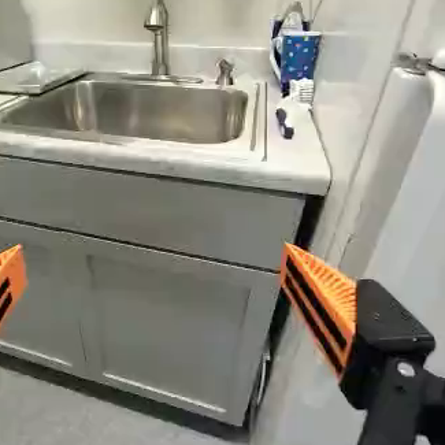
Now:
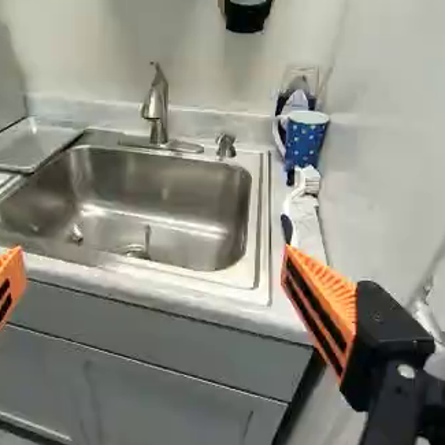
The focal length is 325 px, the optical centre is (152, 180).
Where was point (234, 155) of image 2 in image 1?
[232, 84]
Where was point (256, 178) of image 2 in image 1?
[253, 100]
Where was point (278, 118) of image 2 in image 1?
[274, 41]
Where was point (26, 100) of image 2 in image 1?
[32, 47]
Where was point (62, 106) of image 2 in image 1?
[66, 50]
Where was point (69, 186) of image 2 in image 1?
[73, 120]
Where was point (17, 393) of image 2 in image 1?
[20, 309]
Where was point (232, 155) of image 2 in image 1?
[229, 84]
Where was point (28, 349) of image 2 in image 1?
[32, 250]
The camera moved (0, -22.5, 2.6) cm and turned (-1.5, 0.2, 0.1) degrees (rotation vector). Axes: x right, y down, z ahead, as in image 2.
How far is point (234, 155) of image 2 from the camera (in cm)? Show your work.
In image 1: (232, 84)
Lens distortion: small
Without the rotation = (232, 84) rotated by (1.5, -0.2, -0.1) degrees = (231, 75)
Parallax in y = 75 - 155 = -80 px
Pixels from centre = 75 - 180 = -105 px
Depth = (focal length * move down - pixels from centre * move ahead) / parallax = (325 * (-22.5) - (-105) * 2.6) / (-80) = (-7312.5 - (-273)) / (-80) = -7039.5 / (-80) = 88.0 cm
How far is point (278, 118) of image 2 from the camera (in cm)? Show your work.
In image 1: (274, 41)
Lens distortion: small
Without the rotation = (274, 41) rotated by (1.5, -0.2, -0.1) degrees = (274, 31)
Parallax in y = 31 - 118 = -87 px
Pixels from centre = 31 - 180 = -149 px
Depth = (focal length * move down - pixels from centre * move ahead) / parallax = (325 * (-22.5) - (-149) * 2.6) / (-87) = (-7312.5 - (-387.4)) / (-87) = -6925.1 / (-87) = 79.6 cm
